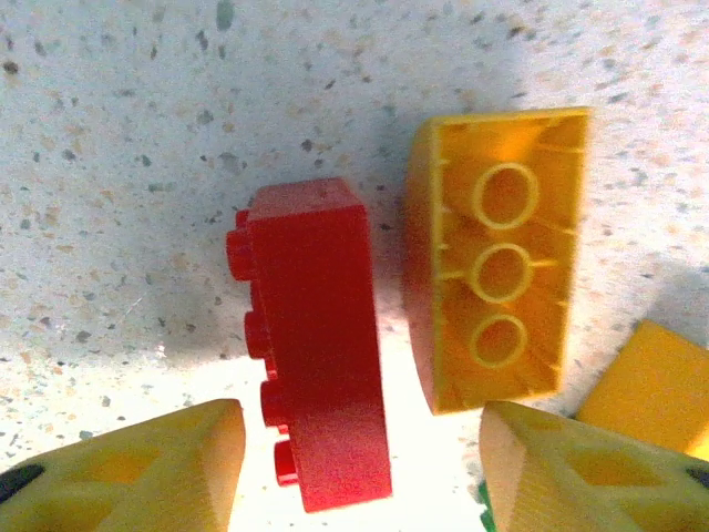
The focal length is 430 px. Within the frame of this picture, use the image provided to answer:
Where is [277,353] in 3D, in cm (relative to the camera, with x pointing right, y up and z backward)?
(-1.4, -1.5, -7.6)

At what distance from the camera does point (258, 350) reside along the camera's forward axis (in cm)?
8.3

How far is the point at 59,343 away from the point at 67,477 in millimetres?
49

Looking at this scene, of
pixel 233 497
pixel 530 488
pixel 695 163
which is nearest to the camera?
pixel 530 488

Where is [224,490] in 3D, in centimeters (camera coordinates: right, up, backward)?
(-2.5, -4.3, -8.3)

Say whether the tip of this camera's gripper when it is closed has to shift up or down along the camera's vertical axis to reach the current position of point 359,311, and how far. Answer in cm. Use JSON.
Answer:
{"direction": "up", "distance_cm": 2.6}

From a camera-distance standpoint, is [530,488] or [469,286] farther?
[469,286]

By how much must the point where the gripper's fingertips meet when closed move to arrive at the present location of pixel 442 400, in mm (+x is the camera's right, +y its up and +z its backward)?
(19, 4, -5)

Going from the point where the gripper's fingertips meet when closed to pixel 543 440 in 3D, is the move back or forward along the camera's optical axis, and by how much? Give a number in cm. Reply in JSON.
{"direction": "back", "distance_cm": 2.3}

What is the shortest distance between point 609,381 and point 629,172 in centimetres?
6.2

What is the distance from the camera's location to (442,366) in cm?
9.2

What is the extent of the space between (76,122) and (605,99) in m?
0.12

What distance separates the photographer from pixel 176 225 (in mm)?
95

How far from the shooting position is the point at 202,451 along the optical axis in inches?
2.84

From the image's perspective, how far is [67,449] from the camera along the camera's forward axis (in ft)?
0.23

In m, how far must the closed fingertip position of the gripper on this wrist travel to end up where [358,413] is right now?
0.01

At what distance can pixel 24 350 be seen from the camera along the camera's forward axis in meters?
0.10

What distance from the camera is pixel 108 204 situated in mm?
91

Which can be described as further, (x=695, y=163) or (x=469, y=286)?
(x=695, y=163)

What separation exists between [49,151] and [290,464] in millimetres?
80

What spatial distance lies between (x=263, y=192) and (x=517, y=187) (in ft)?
0.17

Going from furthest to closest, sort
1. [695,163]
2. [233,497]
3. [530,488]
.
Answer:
[695,163] → [233,497] → [530,488]

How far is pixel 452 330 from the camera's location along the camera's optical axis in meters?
0.10

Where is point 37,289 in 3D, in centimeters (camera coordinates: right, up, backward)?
(-7.0, -0.5, -9.5)

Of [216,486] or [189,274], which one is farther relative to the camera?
[189,274]

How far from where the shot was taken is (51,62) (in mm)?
81

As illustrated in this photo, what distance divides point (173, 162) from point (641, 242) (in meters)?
0.12
